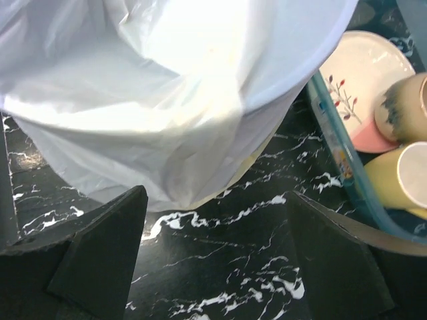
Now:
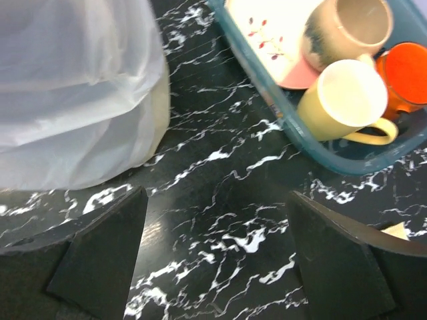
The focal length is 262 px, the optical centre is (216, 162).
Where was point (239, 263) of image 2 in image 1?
[284, 306]
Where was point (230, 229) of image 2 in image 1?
[280, 271]
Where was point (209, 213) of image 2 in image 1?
[264, 253]
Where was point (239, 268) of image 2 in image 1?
[284, 311]
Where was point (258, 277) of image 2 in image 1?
out of view
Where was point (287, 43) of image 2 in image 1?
[360, 106]
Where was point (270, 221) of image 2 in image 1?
hidden
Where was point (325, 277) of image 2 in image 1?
on the gripper
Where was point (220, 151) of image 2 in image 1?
[283, 196]
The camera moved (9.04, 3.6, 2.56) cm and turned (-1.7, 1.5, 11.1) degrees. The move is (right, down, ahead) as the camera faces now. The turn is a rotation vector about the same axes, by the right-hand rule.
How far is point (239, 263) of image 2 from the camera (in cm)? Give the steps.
Match in image 1: (284, 306)
Lens distortion: small
Corrected for the turn = (284, 306) rotated by (1.7, -1.5, -11.1) degrees = (301, 280)
Disparity in x = 301 - 239 = 62 px
Pixels from centre = 301 - 216 = 85 px
Depth = (focal length * move right - pixels from centre * move ahead) / disparity = (262 * 9.04 - 85 * 2.56) / 62 = (2368.48 - 217.6) / 62 = 2150.88 / 62 = 34.7 cm
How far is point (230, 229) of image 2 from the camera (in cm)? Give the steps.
Match in image 1: (280, 271)
Lens distortion: small
Corrected for the turn = (280, 271) rotated by (1.7, -1.5, -11.1) degrees = (291, 248)
Disparity in x = 291 - 230 = 61 px
Pixels from centre = 291 - 216 = 75 px
Depth = (focal length * move right - pixels from centre * move ahead) / disparity = (262 * 9.04 - 75 * 2.56) / 61 = (2368.48 - 192) / 61 = 2176.48 / 61 = 35.7 cm
